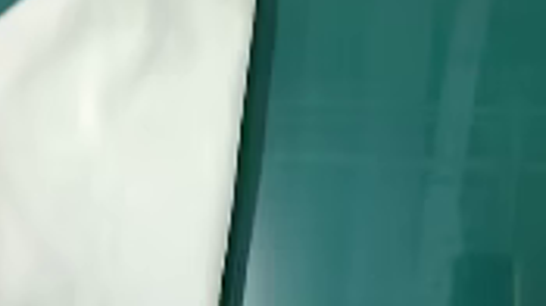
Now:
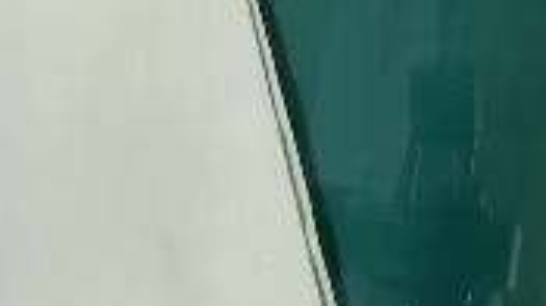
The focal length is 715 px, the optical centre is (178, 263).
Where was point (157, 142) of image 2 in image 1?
out of view
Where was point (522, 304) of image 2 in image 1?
out of view
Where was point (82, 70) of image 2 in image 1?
out of view
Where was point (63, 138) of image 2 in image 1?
out of view
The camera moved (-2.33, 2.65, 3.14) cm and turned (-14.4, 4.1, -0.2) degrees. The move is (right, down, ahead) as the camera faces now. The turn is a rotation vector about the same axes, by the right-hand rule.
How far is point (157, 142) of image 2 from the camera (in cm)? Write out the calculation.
Match in image 1: out of view, so can't triangulate
Depth: about 25.4 cm
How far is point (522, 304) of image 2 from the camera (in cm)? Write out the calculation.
Match in image 1: out of view, so can't triangulate
Depth: about 23.3 cm
